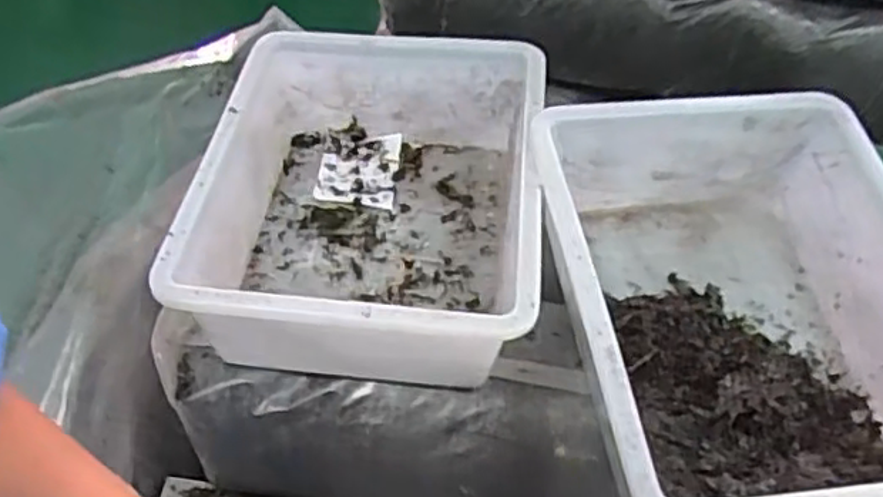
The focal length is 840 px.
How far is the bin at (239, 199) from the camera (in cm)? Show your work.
Edges: (149, 271), (541, 271)
True size ~ 34.4 cm
Size in pixels = 541 - 149 = 392 px
Distance from the camera = focal length * true size / size in pixels = 840 * 34.4 / 392 = 73.7 cm
